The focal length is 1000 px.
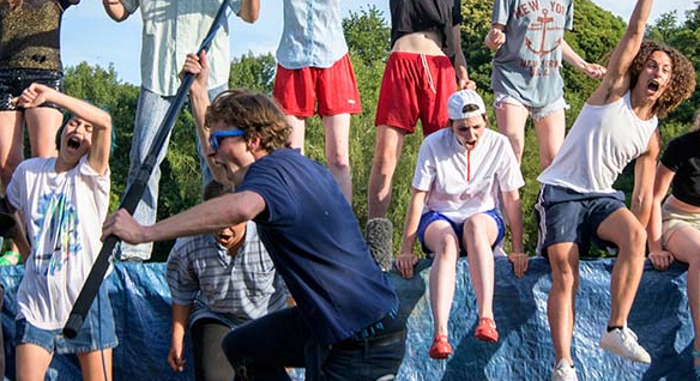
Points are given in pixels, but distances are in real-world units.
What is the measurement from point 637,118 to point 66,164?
2.70 metres

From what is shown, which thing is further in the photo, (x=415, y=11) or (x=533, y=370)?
(x=415, y=11)

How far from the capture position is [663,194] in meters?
4.89

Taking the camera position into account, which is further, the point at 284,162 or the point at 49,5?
the point at 49,5

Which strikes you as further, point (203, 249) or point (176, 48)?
point (176, 48)

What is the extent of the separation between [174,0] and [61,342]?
6.51 feet

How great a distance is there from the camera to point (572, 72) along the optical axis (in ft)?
96.4

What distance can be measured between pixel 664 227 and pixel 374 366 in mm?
2219

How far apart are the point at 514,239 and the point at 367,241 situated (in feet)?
2.65

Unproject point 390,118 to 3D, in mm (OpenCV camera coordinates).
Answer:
(235, -424, 5798)

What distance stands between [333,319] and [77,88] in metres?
32.3

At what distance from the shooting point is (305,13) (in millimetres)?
5708

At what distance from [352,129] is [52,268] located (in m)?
18.3

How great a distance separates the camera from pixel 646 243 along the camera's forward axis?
16.3 ft

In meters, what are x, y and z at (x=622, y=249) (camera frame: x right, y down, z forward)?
(1.27, 0.28, 4.63)

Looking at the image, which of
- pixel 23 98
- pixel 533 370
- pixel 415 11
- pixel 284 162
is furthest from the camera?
pixel 415 11

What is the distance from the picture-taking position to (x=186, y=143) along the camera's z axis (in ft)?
88.9

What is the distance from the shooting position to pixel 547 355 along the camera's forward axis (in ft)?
16.2

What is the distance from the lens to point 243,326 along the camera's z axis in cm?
373

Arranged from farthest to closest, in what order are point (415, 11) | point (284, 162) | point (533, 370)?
1. point (415, 11)
2. point (533, 370)
3. point (284, 162)

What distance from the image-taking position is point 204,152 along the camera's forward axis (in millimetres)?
5357

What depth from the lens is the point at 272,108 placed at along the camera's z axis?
346cm

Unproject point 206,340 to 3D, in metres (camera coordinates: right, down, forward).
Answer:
(-0.62, 0.65, 4.36)
